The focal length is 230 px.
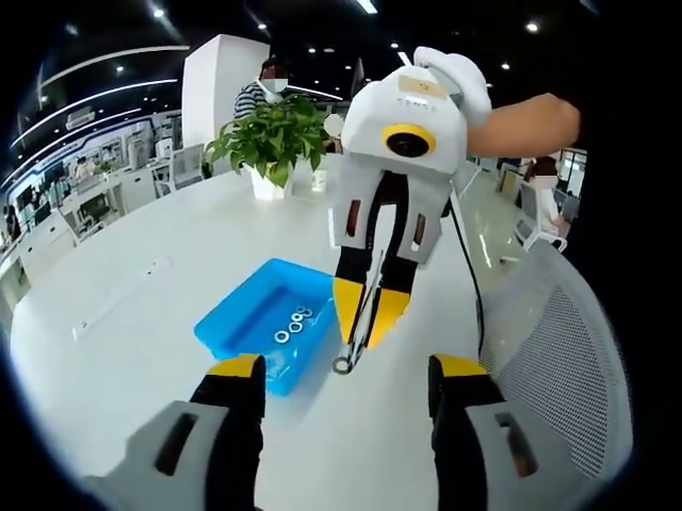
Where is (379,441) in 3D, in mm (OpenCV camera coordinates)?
(34, 183, 164)

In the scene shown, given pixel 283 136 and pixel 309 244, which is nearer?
pixel 309 244

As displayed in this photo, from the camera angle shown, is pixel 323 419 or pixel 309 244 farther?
pixel 309 244

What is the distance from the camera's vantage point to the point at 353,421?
184mm

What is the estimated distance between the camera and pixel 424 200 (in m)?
0.147

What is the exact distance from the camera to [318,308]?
1.034 ft

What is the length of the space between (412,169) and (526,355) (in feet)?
0.880

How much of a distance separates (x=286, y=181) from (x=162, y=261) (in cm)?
39.0

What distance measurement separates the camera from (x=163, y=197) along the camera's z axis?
0.748 metres

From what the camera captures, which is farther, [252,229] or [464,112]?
[252,229]

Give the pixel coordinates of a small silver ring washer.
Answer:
(341,365)

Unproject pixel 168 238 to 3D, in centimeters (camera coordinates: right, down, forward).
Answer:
(-45.7, -4.5, 45.2)

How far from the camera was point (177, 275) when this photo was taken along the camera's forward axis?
1.130 ft

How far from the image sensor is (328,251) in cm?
44.9

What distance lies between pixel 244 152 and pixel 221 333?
0.497 meters

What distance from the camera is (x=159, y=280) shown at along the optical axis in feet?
1.057

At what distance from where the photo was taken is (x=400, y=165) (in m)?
0.143

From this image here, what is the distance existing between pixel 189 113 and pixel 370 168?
3781 millimetres

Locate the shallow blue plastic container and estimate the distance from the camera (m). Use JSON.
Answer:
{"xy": [246, 343], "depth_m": 0.251}
